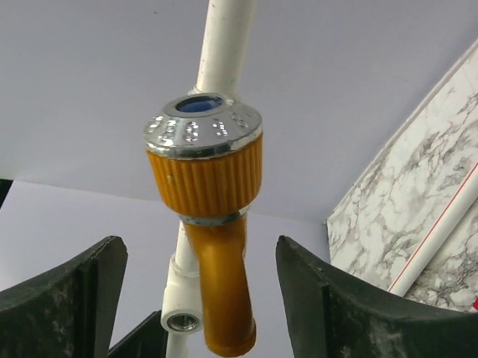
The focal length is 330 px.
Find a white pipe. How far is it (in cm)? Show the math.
Position in the image: (229, 18)
Endpoints: (203, 42), (246, 49)
Span in the image = √((246 - 203)² + (49 - 42)²) = 44 px
Physical span ≈ 2.4 cm
Depth = focal length · physical span / span in the image = 330 · 2.4 / 44 = 18.0 cm
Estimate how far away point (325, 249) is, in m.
0.962
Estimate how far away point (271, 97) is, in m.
0.629
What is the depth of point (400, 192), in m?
0.621
